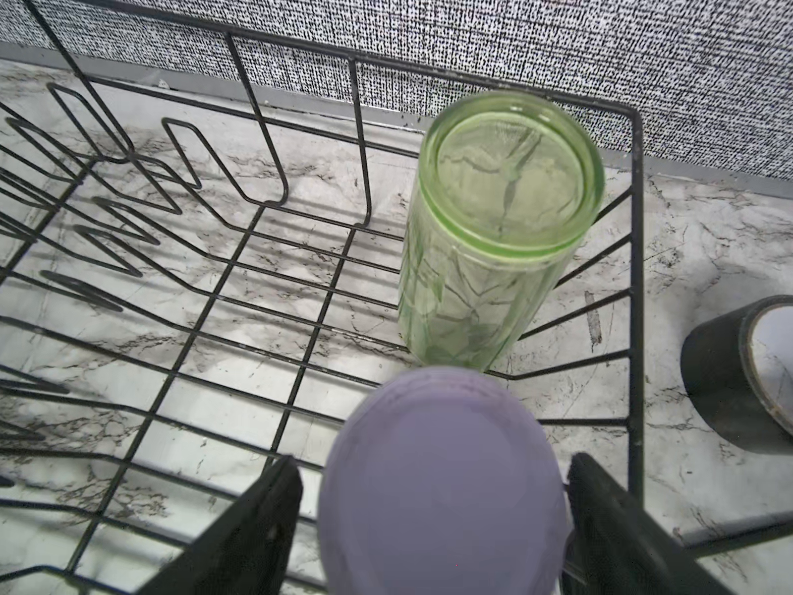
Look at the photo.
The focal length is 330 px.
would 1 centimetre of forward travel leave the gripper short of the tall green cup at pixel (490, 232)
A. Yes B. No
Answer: A. Yes
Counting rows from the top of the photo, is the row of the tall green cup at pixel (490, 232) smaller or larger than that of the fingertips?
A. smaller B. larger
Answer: A. smaller
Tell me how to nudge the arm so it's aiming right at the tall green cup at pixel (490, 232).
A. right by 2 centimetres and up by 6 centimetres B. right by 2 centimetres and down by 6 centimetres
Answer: A. right by 2 centimetres and up by 6 centimetres
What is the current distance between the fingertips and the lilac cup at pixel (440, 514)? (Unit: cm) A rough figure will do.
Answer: 2 centimetres.
